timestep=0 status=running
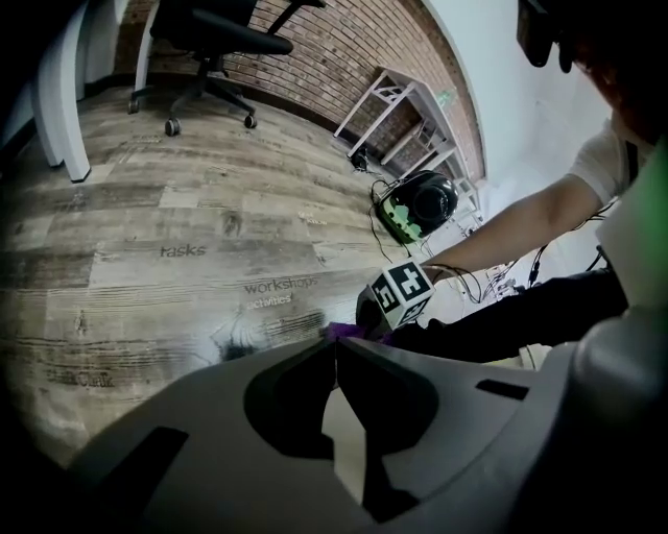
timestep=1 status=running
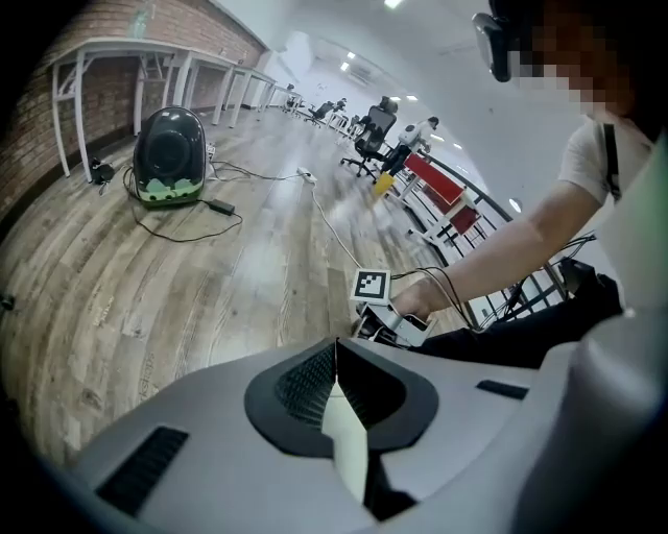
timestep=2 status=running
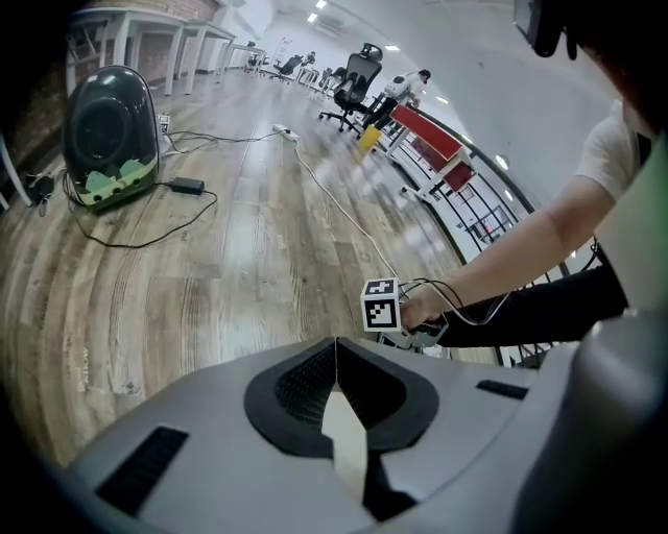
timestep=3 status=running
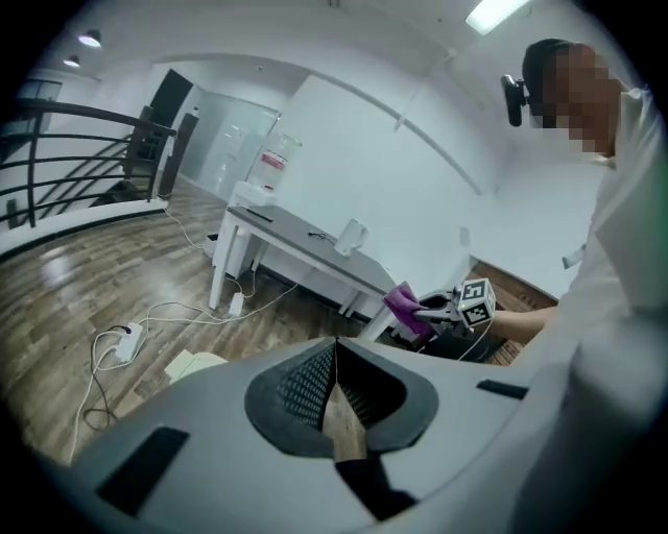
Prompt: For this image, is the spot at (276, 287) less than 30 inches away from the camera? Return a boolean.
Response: false

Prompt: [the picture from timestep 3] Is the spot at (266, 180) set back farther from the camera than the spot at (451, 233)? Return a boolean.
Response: false

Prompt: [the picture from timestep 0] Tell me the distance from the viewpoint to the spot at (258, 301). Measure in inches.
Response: 12.5 inches

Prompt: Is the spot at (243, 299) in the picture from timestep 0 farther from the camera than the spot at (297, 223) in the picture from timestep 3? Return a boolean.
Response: false

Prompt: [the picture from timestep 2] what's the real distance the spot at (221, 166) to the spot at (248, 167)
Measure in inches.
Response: 4.9 inches

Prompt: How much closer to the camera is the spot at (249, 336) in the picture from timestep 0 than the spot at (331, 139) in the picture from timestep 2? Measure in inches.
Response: 43.1 inches

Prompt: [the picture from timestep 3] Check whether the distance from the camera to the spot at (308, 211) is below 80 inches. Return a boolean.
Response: true

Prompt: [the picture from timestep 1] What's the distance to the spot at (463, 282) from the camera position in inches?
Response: 8.6 inches

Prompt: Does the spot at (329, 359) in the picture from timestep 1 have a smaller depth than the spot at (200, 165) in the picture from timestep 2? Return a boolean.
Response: true

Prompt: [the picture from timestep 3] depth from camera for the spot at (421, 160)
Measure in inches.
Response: 52.7 inches

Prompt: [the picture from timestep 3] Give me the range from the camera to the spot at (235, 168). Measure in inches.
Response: 116.4 inches

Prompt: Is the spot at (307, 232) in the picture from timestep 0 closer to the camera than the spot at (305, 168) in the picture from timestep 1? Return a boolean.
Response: true

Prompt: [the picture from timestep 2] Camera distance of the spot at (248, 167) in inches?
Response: 24.3 inches

